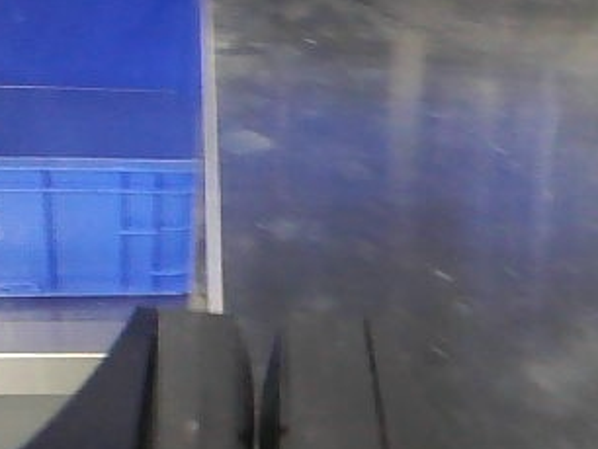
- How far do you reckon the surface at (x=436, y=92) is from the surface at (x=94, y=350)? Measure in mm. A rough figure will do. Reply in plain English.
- Somewhere around 482 millimeters.
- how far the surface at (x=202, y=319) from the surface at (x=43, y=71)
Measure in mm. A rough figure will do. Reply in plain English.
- Roughly 1063 millimeters in a straight line.
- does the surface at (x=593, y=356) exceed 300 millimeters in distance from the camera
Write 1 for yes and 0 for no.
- 1
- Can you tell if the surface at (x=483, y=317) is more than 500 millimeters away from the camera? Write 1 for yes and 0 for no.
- 0
